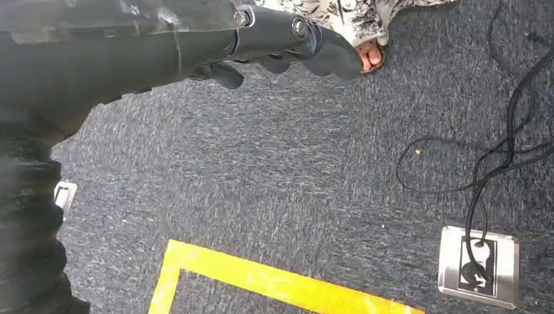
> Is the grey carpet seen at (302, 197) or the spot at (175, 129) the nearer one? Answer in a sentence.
Pretty sure it's the grey carpet seen at (302, 197).
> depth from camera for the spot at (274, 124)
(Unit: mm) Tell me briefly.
Approximately 741 mm.
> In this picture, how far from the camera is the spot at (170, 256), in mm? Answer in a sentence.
I'd estimate 757 mm.
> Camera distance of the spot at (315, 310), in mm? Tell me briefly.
578 mm, roughly.
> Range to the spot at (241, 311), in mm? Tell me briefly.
Close to 641 mm.
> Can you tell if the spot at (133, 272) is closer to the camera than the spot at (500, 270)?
No
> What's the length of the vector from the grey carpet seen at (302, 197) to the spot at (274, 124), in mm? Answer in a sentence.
I get 192 mm.
